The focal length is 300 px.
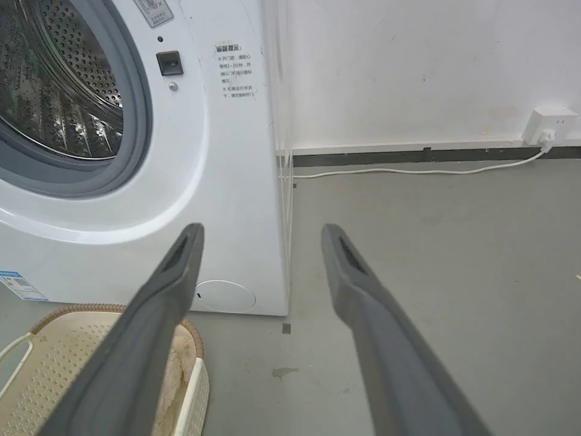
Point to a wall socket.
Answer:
(548,122)

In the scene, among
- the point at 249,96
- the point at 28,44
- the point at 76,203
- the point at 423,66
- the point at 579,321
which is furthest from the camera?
the point at 423,66

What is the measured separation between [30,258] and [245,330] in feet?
1.38

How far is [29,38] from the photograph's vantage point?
44.2 cm

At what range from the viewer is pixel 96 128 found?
55.9 cm

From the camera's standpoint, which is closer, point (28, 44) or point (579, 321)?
point (28, 44)

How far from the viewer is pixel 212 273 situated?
18.74 inches

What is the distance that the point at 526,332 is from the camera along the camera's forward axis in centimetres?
56.6

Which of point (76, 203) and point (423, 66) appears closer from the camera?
point (76, 203)

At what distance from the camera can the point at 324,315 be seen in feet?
1.96

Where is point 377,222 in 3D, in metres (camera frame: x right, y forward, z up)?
(0.217, 0.780, -0.010)

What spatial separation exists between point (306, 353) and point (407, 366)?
1.721 ft

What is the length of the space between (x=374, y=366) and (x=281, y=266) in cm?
39.0

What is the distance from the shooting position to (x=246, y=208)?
1.225ft

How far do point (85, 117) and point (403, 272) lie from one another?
2.427 feet

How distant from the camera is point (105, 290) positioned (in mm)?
535

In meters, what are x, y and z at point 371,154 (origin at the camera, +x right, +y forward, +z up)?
(0.239, 0.920, 0.193)

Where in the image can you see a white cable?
(413, 171)

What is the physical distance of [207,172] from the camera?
0.34 meters
